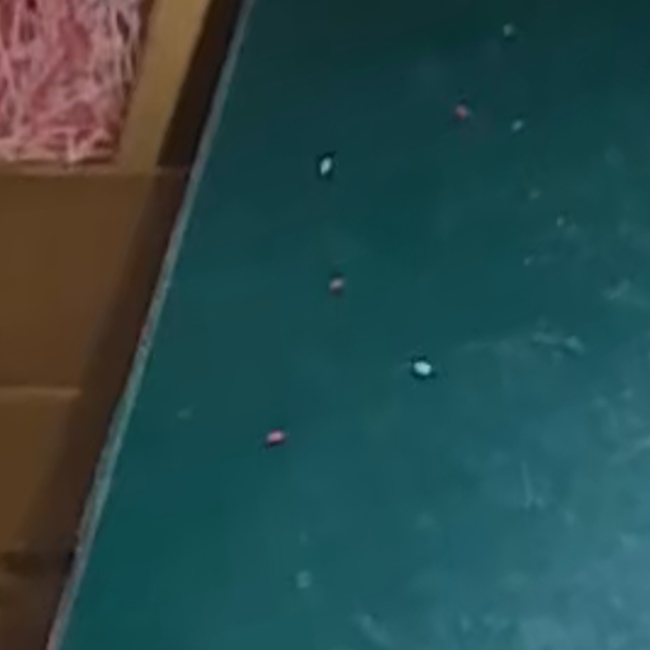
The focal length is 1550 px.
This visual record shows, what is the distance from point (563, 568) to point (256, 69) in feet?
0.592

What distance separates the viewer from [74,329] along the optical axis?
2.534ft

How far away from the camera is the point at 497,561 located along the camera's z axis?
30.3cm

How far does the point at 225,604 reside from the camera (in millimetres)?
301

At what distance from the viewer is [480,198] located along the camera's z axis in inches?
14.23

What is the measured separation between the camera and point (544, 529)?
0.308m

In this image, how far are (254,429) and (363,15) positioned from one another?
0.136 metres

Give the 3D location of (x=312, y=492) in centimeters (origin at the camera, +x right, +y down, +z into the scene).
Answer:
(-0.3, 3.5, 31.9)

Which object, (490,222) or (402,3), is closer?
(490,222)

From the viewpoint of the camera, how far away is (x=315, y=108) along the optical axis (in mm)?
399

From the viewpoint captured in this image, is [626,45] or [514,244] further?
[626,45]

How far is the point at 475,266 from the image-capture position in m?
0.351

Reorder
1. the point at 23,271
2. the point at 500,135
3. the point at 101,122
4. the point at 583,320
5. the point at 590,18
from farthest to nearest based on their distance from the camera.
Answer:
1. the point at 101,122
2. the point at 23,271
3. the point at 590,18
4. the point at 500,135
5. the point at 583,320

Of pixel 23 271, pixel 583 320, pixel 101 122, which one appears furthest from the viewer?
pixel 101 122

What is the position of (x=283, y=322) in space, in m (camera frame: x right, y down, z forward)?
(-0.009, 0.000, 0.351)

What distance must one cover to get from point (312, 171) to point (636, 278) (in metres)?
0.083

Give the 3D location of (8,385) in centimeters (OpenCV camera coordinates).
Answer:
(-16.5, 3.2, 81.9)

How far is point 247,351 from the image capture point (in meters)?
0.348

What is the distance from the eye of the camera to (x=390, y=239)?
36.0 cm

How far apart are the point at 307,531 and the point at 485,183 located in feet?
0.328

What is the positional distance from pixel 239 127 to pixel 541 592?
16.0 cm

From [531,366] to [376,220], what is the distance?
0.056 m

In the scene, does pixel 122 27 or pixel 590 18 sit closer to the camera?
pixel 590 18
